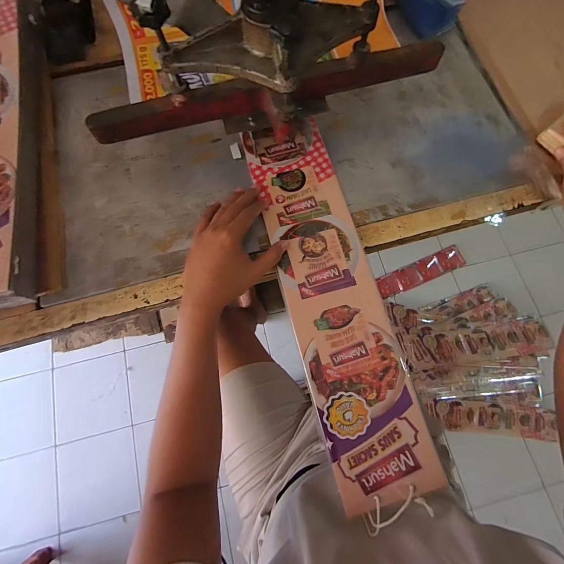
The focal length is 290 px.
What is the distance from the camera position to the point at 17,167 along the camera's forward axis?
39.5 cm

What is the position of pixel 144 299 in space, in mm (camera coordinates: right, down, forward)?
(-187, 24, 391)

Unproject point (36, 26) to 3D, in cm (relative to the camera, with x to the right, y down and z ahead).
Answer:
(-41.9, -43.6, 49.1)

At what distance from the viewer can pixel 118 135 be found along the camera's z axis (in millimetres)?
388

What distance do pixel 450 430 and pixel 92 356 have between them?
5.087 feet

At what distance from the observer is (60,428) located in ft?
4.018

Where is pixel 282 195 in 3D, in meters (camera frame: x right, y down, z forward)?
(0.000, -0.127, 0.426)

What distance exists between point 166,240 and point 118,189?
116 mm

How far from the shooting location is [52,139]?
0.452m

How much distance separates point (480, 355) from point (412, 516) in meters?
1.023

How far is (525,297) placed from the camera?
4.462ft

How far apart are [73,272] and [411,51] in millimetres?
559

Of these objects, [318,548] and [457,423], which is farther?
[457,423]

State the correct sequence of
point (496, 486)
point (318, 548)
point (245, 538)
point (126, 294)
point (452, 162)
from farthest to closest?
1. point (496, 486)
2. point (245, 538)
3. point (452, 162)
4. point (126, 294)
5. point (318, 548)

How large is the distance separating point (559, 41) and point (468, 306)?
0.994m

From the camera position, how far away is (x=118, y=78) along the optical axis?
1.635 feet

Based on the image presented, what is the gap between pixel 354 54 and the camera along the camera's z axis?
37.9 centimetres

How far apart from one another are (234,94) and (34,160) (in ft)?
1.026

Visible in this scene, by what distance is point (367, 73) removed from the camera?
0.395 metres

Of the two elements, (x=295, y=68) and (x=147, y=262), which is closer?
(x=295, y=68)

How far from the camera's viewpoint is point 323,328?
378 millimetres

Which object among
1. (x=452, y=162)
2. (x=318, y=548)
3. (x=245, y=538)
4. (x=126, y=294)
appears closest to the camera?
(x=318, y=548)

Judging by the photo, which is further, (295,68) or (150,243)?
(150,243)
